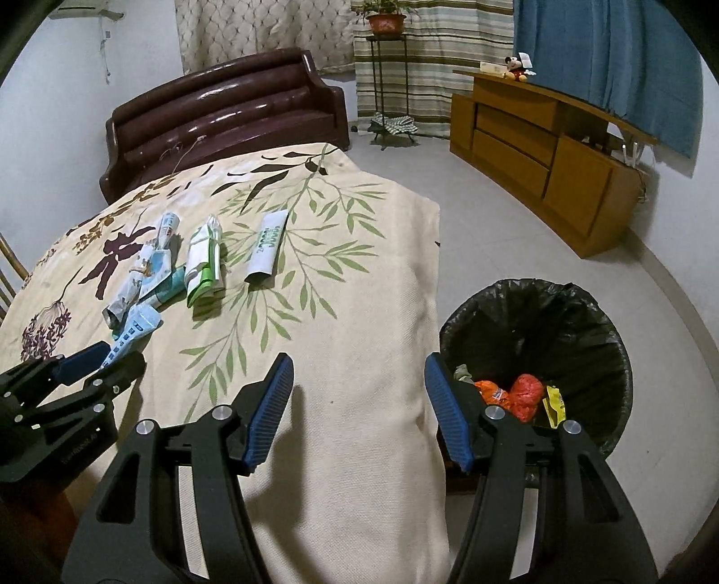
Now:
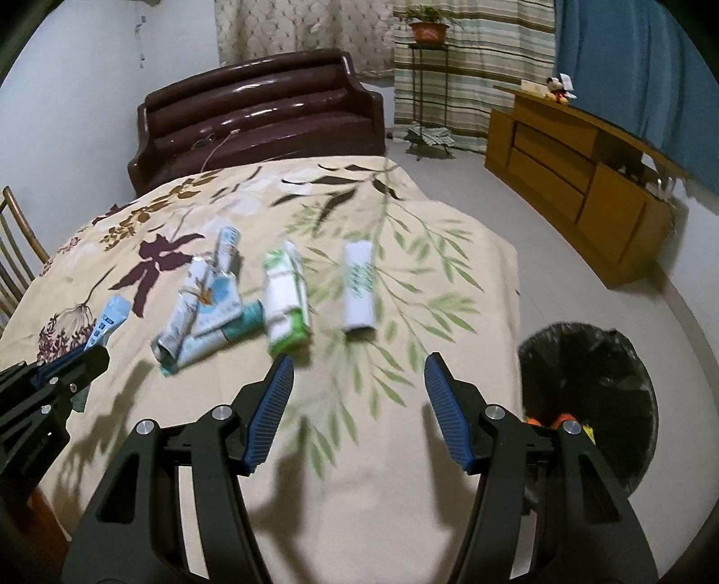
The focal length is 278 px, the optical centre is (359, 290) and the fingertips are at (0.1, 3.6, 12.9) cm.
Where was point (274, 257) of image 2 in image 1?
[198, 230]
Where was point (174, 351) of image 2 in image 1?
[121, 316]
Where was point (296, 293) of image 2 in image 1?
[209, 253]
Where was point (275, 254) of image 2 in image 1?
[200, 228]
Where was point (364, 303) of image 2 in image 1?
[265, 256]
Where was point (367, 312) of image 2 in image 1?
[266, 263]
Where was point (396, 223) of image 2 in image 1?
[314, 193]
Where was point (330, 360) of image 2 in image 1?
[235, 308]
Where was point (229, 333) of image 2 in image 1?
[161, 295]
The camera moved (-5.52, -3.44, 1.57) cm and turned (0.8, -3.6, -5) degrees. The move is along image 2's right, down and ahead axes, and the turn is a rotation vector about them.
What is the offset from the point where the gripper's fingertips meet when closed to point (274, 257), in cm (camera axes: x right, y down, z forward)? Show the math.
In image 1: (198, 230)
Lens distortion: too large to triangulate
Depth ≈ 18.9 cm
Right of the camera ≈ -6.0 cm
Down from the camera ≈ -2.3 cm
From the fingertips = (right, down, depth) - fingertips = (-6.0, -2.3, 18.9) - (0.1, 3.6, 12.9) = (-6.1, -5.9, 6.0) cm
Between the fingers? no
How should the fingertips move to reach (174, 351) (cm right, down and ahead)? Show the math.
In image 1: (121, 316)
Lens distortion: too large to triangulate
Depth ≈ 15.4 cm
Right of the camera ≈ -12.5 cm
Down from the camera ≈ 4.1 cm
From the fingertips = (right, down, depth) - fingertips = (-12.5, 4.1, 15.4) - (0.1, 3.6, 12.9) = (-12.6, 0.5, 2.5) cm
Between the fingers? no
